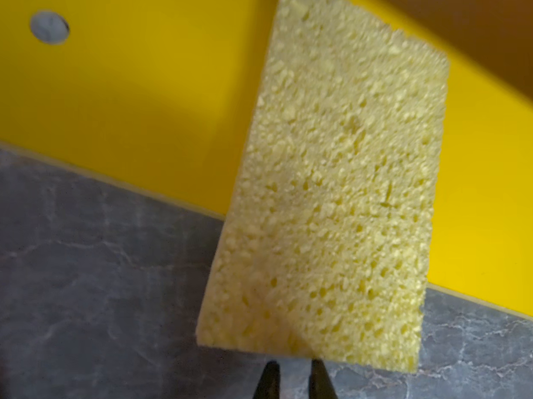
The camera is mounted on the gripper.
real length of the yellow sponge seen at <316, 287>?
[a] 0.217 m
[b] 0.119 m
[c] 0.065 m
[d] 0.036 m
[b]
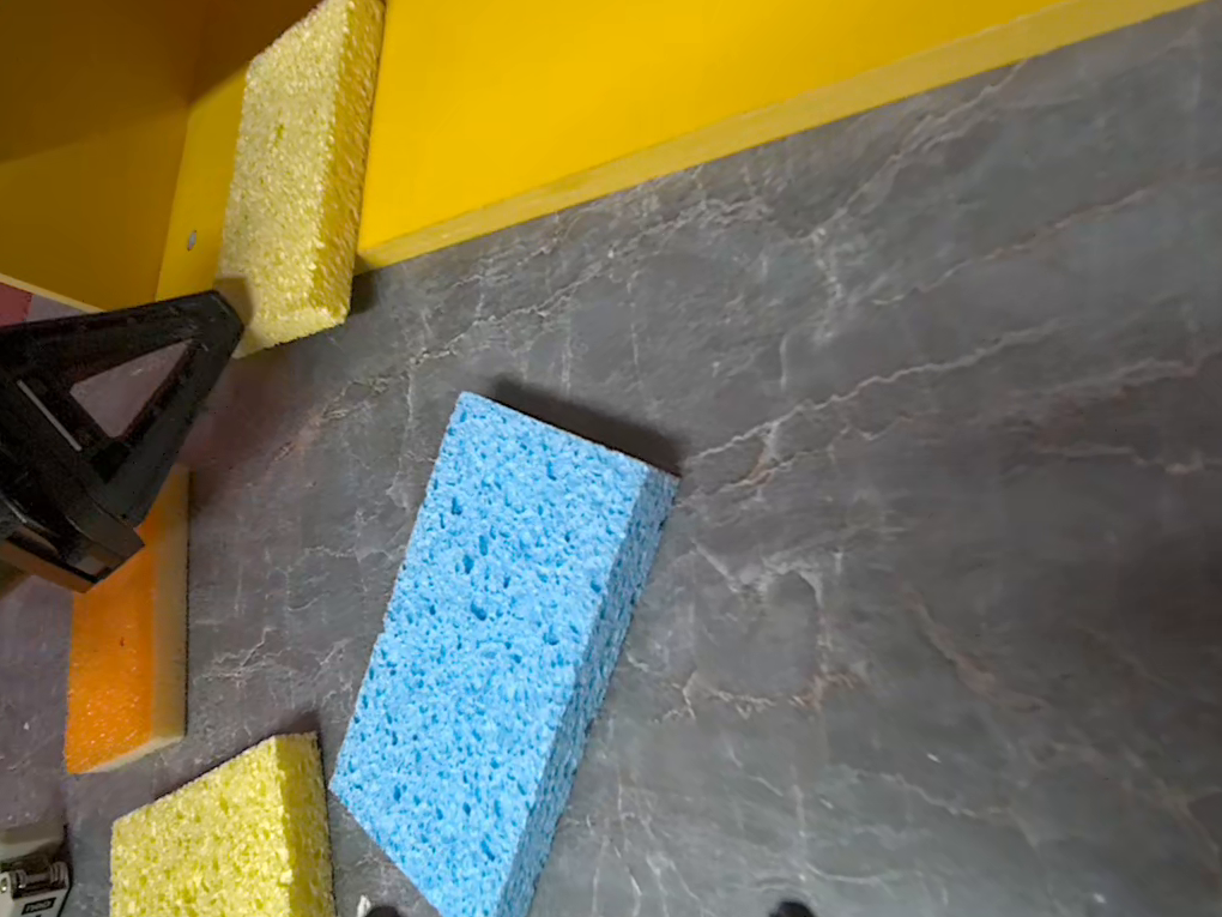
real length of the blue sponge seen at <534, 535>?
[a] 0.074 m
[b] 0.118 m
[b]
